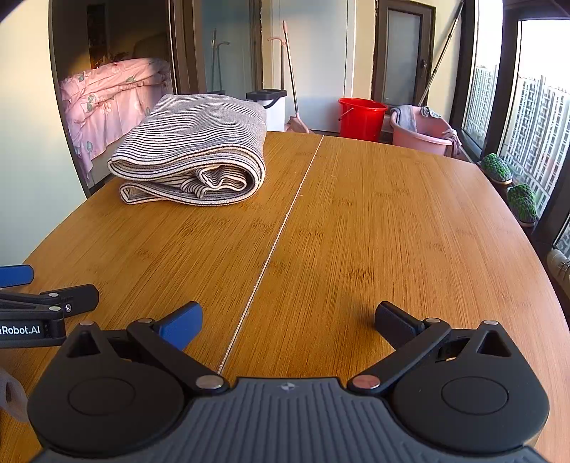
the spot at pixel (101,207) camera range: 252 millimetres
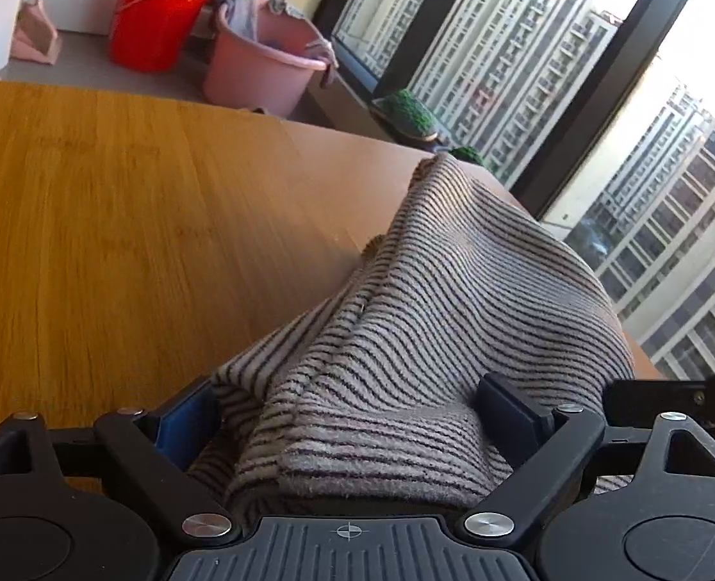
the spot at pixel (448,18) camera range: 1284 millimetres
